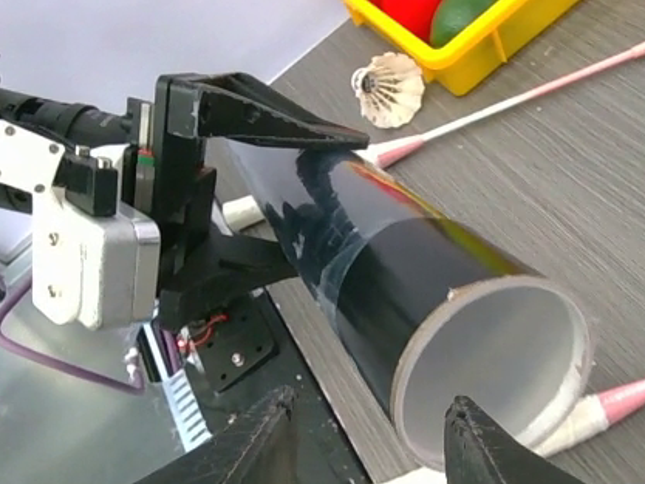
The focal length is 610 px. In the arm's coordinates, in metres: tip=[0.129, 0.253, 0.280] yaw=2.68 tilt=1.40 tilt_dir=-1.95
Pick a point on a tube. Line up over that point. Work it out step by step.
Tube: pixel (441, 319)
Spot straight below the gripper: (408, 438)
Gap right in the image ~ 0.017 m
Gap up in the image ~ 0.023 m
Image right, in the arm's axes = (cos(yaw), sin(yaw)) = (cos(2.68), sin(2.68)) = (-0.895, 0.445)
Image up, in the arm's axes = (-sin(yaw), cos(yaw)) = (-0.445, -0.895)
Move = gap right * image right + gap up * image up = 0.017 * (-0.895, 0.445) + 0.023 * (-0.445, -0.895) = (-0.025, -0.013) m
New position = tip + move = (0.129, 0.253) + (-0.025, -0.013) = (0.104, 0.240) m
Length of the move = sqrt((-0.025)**2 + (-0.013)**2) = 0.028 m
Lined up before the move (within 0.02 m)? 0.028 >= 0.02, so no
